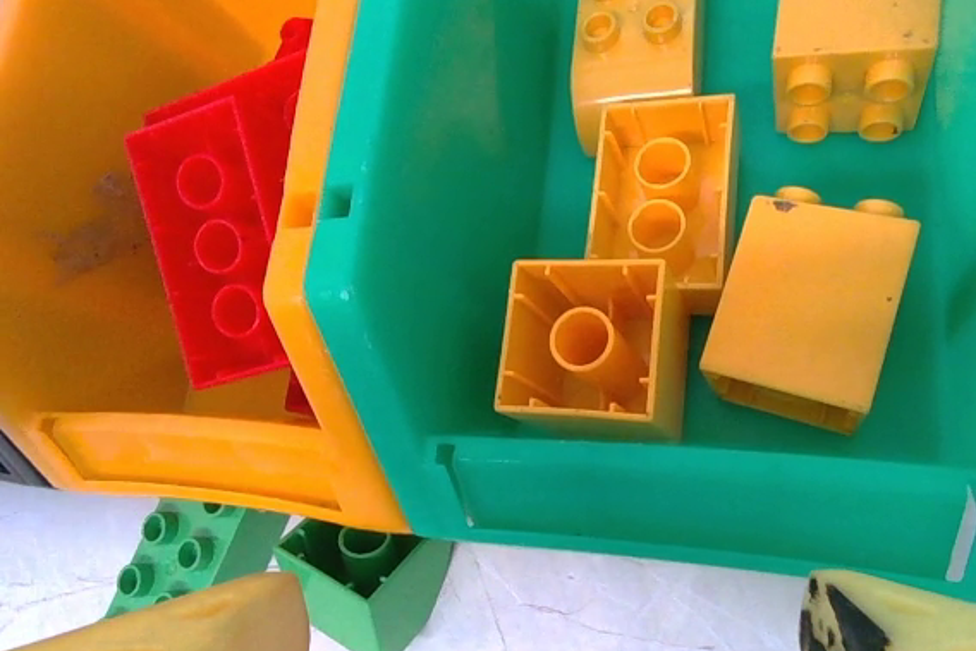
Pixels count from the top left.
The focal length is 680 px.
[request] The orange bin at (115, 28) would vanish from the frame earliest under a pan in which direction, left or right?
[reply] right
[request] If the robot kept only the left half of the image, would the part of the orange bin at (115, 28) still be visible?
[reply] yes
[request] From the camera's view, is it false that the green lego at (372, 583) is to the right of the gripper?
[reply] yes
